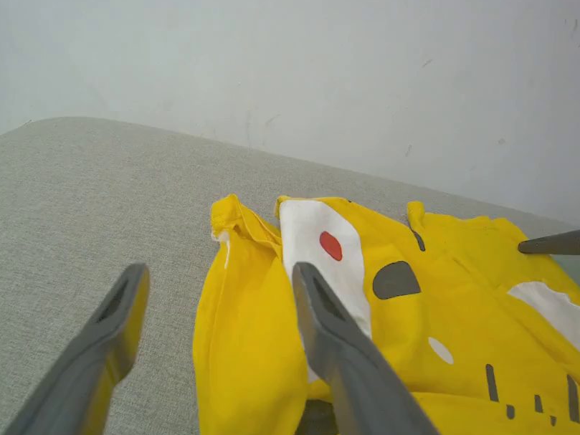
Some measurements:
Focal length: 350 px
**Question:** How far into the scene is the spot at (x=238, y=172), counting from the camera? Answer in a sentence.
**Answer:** The estimated depth of the spot at (x=238, y=172) from the camera is 37.2 cm.

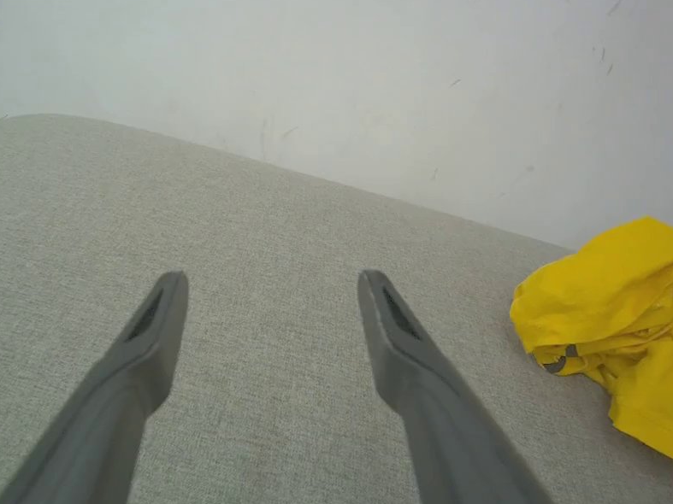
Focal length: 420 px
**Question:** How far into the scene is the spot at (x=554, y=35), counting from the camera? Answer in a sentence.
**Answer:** The estimated depth of the spot at (x=554, y=35) from the camera is 53.0 cm.

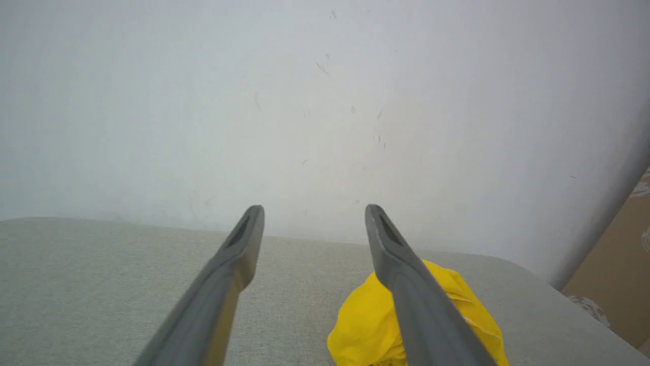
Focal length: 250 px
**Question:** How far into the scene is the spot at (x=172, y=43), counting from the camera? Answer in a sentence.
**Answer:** The estimated depth of the spot at (x=172, y=43) from the camera is 44.5 cm.

